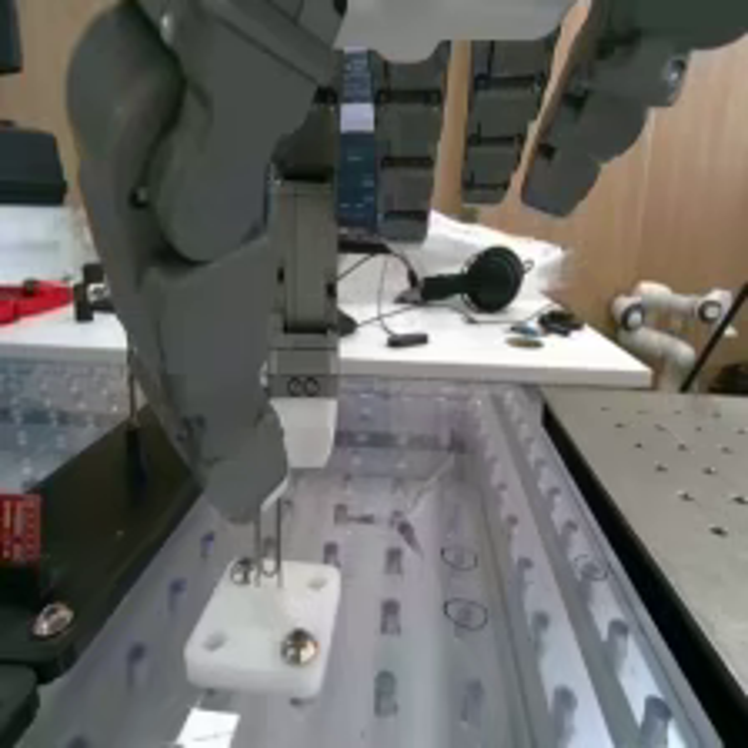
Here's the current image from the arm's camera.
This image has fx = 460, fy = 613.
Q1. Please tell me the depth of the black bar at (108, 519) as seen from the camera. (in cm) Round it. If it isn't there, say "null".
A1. Depth: 18 cm.

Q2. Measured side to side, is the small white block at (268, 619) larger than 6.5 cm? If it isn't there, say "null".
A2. No.

